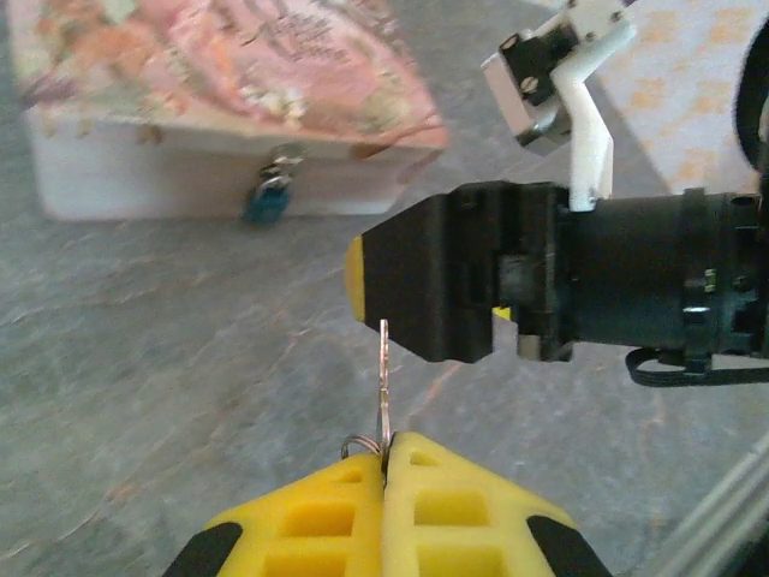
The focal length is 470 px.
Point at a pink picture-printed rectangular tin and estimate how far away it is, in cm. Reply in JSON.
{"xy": [228, 84], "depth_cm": 25.4}
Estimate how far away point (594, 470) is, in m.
0.375
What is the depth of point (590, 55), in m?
0.161
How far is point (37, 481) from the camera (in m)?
0.210
